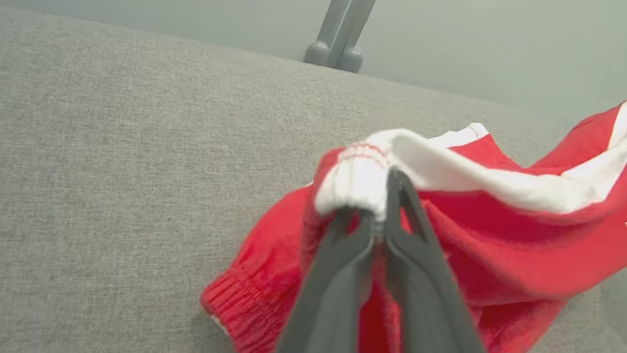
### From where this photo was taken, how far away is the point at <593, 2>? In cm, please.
72.5 cm

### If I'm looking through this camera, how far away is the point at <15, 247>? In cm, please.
17.8 cm

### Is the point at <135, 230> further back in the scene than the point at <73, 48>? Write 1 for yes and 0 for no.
0

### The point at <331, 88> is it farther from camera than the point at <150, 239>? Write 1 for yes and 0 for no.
1

